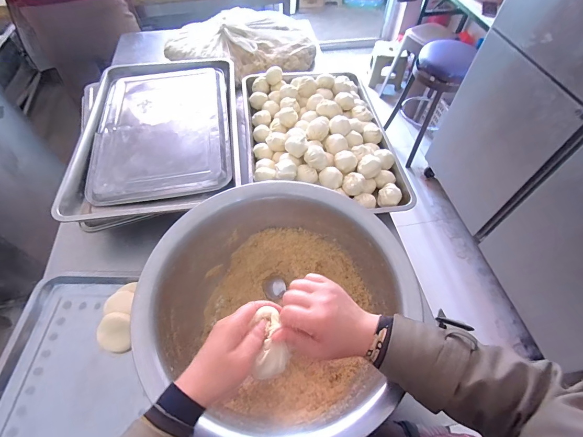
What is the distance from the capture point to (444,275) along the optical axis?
1510 millimetres

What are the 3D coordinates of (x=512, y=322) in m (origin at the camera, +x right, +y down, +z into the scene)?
(0.994, 0.470, 1.373)

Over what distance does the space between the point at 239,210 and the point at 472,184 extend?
133.0 centimetres

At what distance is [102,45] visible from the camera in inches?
58.80

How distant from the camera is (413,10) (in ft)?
7.539

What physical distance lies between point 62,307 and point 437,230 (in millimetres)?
1636

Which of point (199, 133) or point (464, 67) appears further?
point (464, 67)

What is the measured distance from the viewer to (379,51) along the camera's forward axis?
2.320 m

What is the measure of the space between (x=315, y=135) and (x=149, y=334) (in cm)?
59.5

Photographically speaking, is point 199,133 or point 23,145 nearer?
point 199,133

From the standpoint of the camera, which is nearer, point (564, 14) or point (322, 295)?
point (322, 295)

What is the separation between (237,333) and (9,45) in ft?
6.394

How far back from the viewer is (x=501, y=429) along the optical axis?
32.0 centimetres

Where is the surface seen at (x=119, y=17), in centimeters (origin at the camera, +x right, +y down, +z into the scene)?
(-81.2, -94.8, 143.6)

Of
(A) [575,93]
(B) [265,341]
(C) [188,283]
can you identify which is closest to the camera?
(B) [265,341]

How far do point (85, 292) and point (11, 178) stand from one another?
2.734 ft

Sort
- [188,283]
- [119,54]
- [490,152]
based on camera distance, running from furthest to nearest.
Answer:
1. [490,152]
2. [119,54]
3. [188,283]

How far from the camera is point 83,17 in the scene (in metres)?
1.402

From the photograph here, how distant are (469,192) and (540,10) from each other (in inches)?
29.12

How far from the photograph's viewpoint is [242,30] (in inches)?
43.00

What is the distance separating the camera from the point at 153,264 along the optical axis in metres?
0.494

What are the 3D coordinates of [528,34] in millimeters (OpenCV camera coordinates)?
(846, -658, 1090)

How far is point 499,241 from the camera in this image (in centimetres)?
137.5
